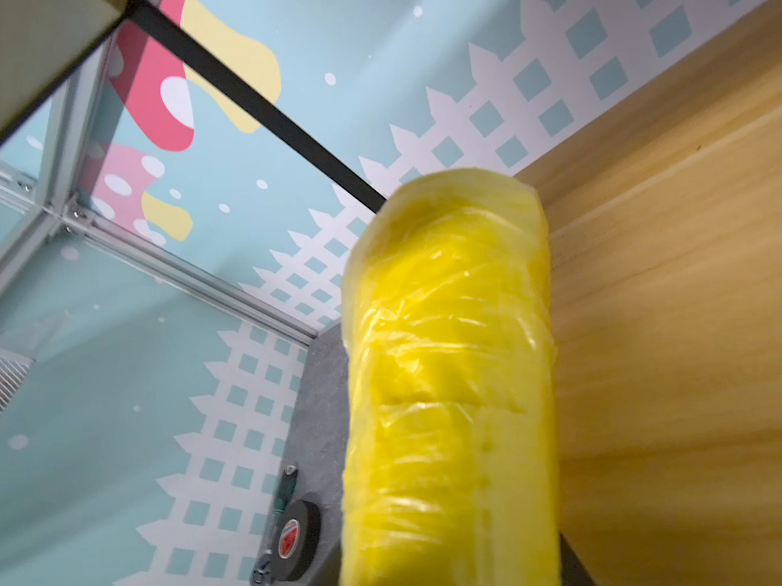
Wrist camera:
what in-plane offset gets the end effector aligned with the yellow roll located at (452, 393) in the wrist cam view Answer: Along its own axes, the gripper should go toward the yellow roll located at (452, 393) by 0.1 cm to the right and 4.3 cm up.
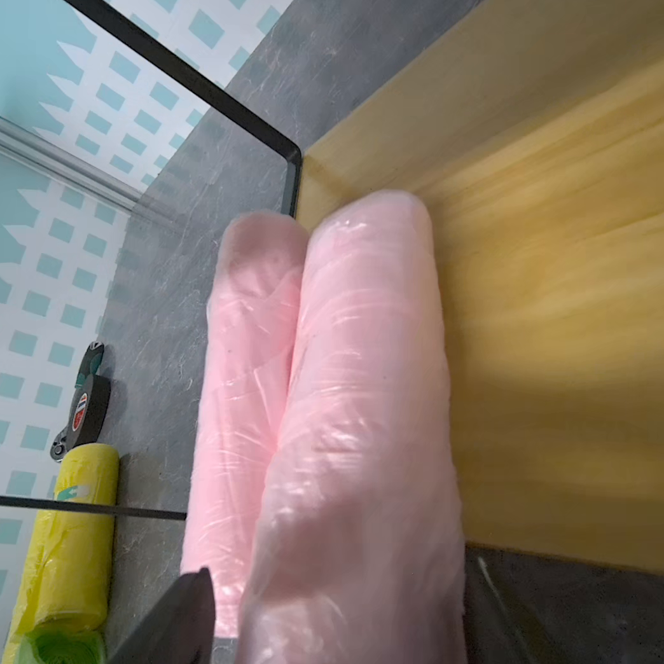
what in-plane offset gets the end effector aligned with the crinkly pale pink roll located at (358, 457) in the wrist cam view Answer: Along its own axes, the gripper should go toward the crinkly pale pink roll located at (358, 457) by 0.5 cm to the right and 2.9 cm up.
